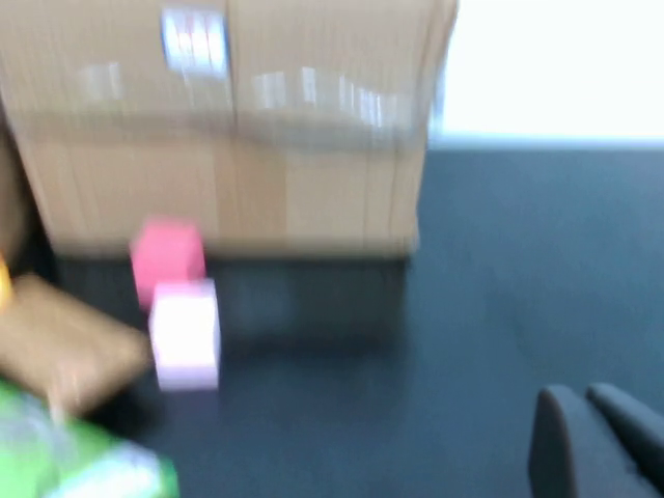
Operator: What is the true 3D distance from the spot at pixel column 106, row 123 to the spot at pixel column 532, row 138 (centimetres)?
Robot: Around 44.6 cm.
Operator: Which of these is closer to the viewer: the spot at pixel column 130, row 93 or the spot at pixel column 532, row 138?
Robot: The spot at pixel column 130, row 93 is closer.
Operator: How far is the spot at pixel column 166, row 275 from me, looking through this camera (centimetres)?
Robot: I'd say 45.3 cm.
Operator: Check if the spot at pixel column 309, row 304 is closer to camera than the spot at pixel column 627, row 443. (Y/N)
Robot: N
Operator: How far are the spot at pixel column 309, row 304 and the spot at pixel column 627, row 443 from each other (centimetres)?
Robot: I get 35.9 cm.
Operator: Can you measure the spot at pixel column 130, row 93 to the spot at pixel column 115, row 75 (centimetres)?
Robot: I'd say 1.5 cm.
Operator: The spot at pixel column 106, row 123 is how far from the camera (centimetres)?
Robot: 44.4 cm from the camera.
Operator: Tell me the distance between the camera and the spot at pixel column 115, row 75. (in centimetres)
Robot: I'd estimate 42.1 cm.
